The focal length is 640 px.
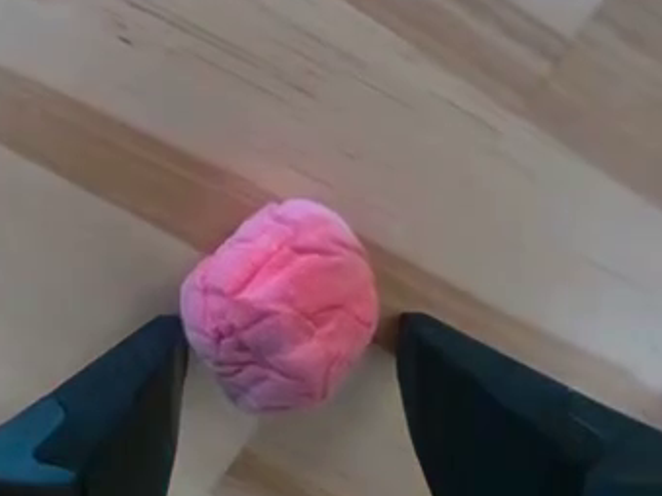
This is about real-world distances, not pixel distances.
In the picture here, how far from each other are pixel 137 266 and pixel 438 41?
63mm

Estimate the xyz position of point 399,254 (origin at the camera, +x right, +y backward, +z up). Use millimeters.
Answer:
(12, -116, -1)

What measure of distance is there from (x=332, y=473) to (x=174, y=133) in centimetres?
7.4

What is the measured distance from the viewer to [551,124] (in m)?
0.113

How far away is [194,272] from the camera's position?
101mm

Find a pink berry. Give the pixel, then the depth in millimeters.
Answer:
[280,305], 96 millimeters

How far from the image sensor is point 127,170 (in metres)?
0.104

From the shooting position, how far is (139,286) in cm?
11.0

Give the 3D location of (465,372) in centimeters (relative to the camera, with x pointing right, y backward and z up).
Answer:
(1.7, -8.5, -1.6)

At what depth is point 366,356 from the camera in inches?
4.74

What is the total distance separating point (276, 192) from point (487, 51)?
0.041 m

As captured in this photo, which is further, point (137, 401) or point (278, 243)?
point (278, 243)

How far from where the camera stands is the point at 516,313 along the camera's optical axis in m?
0.124

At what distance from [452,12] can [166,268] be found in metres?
0.064

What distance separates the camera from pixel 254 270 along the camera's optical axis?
97 millimetres

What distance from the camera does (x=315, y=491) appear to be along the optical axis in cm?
13.1

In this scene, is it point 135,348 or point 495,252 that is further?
point 495,252

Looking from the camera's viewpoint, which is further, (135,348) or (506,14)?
(506,14)
